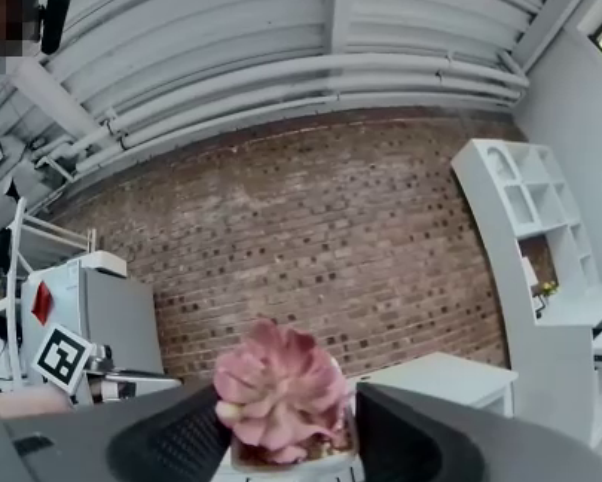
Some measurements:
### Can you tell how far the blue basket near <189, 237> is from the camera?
No blue basket in view, so I can't say.

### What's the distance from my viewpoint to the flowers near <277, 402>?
7.0 centimetres from the camera.

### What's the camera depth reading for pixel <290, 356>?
Depth: 7.9 centimetres.

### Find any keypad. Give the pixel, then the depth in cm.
This photo doesn't show any keypad.

